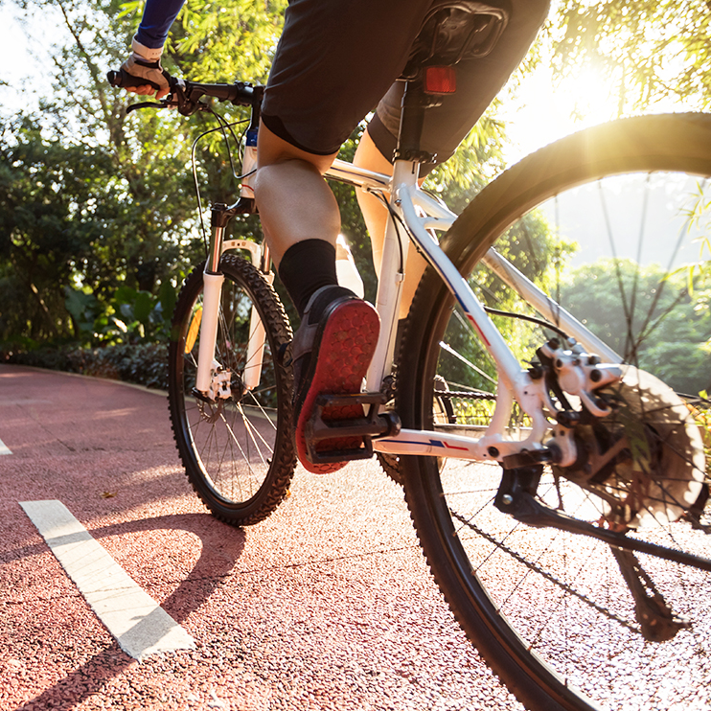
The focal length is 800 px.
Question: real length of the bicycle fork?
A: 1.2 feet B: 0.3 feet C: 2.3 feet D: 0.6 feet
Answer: C

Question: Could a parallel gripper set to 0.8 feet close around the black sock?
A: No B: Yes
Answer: B

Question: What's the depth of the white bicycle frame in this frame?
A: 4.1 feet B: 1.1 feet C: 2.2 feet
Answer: A

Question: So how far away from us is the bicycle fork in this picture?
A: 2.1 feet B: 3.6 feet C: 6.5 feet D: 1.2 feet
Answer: C

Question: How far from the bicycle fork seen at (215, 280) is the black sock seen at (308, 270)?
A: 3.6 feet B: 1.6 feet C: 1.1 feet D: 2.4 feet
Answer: D

